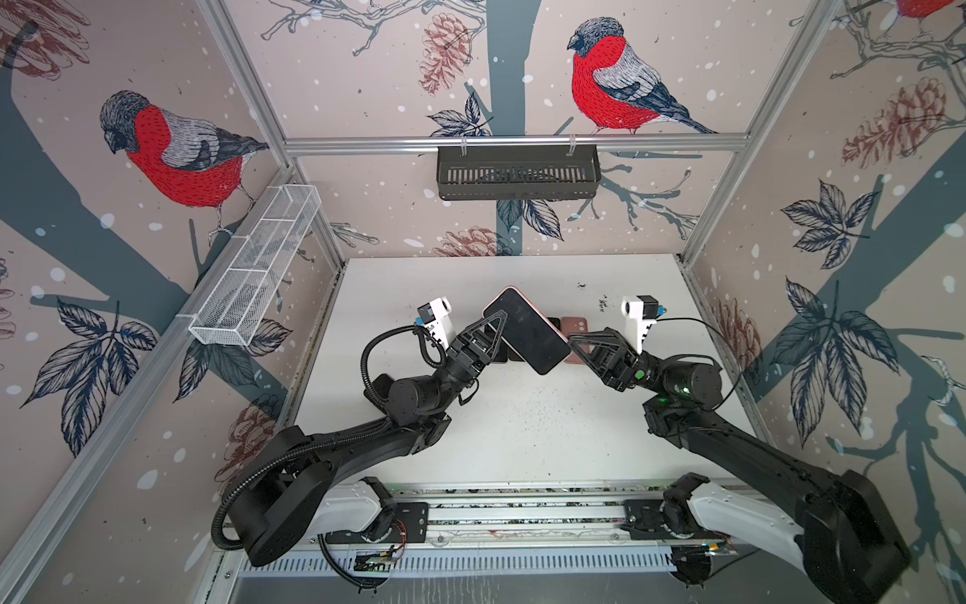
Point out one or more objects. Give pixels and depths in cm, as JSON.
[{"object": "aluminium base rail", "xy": [463, 518], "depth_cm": 75.5}]
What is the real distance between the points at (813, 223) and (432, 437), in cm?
87.4
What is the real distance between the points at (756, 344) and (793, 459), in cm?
56.1
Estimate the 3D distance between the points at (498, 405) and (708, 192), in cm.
87.7
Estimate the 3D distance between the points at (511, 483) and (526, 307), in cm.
46.6
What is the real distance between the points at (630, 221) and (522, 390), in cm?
66.2
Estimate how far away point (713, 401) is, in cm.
53.3
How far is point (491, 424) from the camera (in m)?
0.89
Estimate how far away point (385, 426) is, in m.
0.55
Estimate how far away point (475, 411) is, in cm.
89.7
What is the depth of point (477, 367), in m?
0.57
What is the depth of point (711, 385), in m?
0.54
